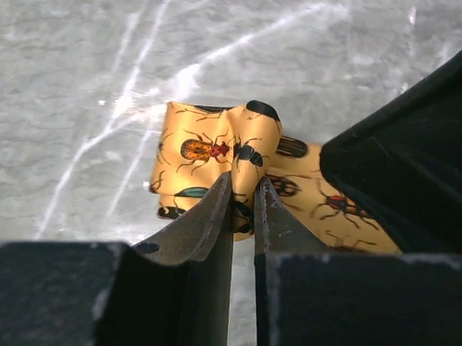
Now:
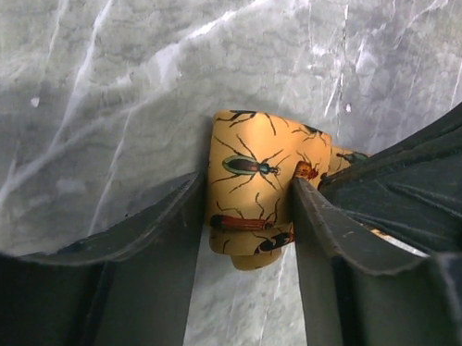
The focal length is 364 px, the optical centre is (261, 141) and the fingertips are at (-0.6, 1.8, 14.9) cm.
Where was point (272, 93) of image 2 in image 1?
[294, 103]
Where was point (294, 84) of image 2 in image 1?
[325, 95]
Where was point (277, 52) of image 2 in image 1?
[302, 64]
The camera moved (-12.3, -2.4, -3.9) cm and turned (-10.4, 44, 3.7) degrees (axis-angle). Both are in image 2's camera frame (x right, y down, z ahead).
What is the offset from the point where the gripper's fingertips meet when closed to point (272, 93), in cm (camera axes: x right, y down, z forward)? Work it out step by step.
Same point in image 1: (294, 103)
Lens distortion: small
Corrected for the turn = (294, 103) rotated by (10.4, -44, -3.7) degrees = (-46, 18)
Parallax in x = -46 - 272 = -318 px
Pixels from centre = -46 - 261 = -307 px
Depth = (focal length · move right - pixels from centre · move ahead) / parallax = (364 · (-12.3) - (-307) · (-3.9)) / (-318) = (-4477.2 - 1197.3) / (-318) = -5674.5 / (-318) = 17.8 cm
Right of the camera = (x - centre x) · depth / focal length = (272 - 261) · 17.8 / 364 = 0.5 cm
Down from the camera = (y - centre y) · depth / focal length = (93 - 141) · 17.8 / 364 = -2.3 cm
Offset = (right, down, depth) - fingertips = (0.5, -2.3, 17.8) - (-0.6, 1.8, 14.9) = (1.1, -4.1, 2.9) cm
Between the fingers? no
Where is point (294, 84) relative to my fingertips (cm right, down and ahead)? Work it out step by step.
Same point in image 1: (325, 95)
Lens distortion: small
Corrected for the turn = (325, 95) rotated by (10.4, -44, -3.7) degrees = (3, 11)
Parallax in x = 3 - 294 = -291 px
Pixels from centre = 3 - 261 = -258 px
Depth = (focal length · move right - pixels from centre · move ahead) / parallax = (364 · (-12.3) - (-258) · (-3.9)) / (-291) = (-4477.2 - 1006.2) / (-291) = -5483.4 / (-291) = 18.8 cm
Right of the camera = (x - centre x) · depth / focal length = (294 - 261) · 18.8 / 364 = 1.7 cm
Down from the camera = (y - centre y) · depth / focal length = (84 - 141) · 18.8 / 364 = -2.9 cm
Offset = (right, down, depth) - fingertips = (1.7, -2.9, 18.8) - (-0.6, 1.8, 14.9) = (2.3, -4.7, 3.9) cm
Between the fingers? no
